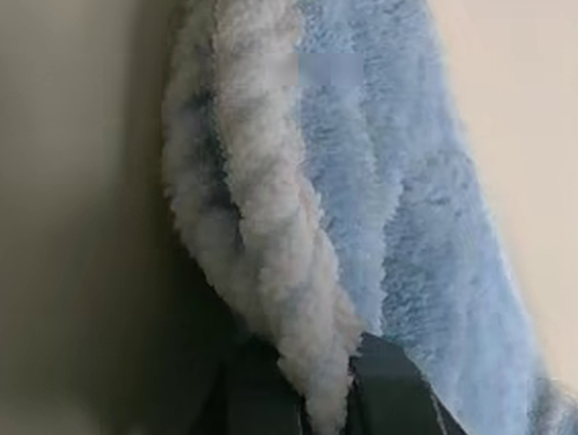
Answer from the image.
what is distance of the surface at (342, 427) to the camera 7 cm.
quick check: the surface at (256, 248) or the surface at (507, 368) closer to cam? The surface at (256, 248).
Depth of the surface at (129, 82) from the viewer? 9 cm.
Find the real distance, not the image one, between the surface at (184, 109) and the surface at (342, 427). 4 cm.
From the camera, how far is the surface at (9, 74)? 7 cm.
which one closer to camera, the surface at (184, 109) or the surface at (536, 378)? The surface at (184, 109).
